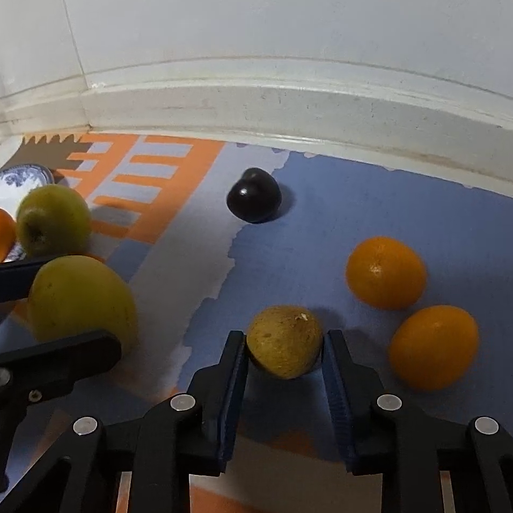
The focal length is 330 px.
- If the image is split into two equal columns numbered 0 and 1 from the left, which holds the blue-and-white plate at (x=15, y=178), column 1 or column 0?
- Column 0
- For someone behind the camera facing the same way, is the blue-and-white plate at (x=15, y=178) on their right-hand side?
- No
